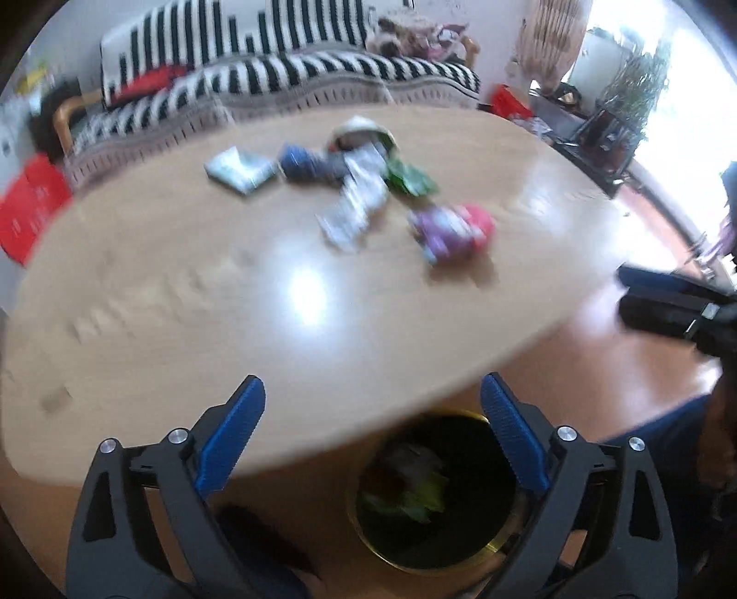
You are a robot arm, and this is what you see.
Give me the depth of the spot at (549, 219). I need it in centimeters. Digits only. 32.5
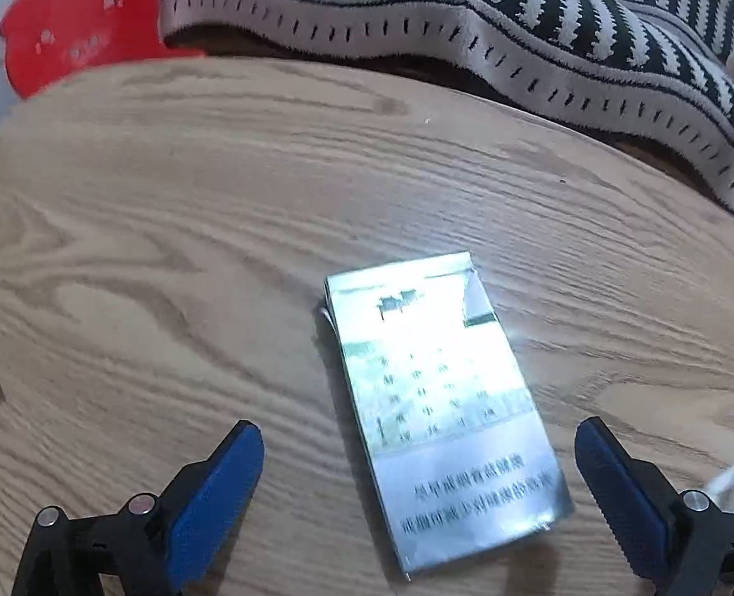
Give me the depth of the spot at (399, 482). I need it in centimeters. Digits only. 10.3
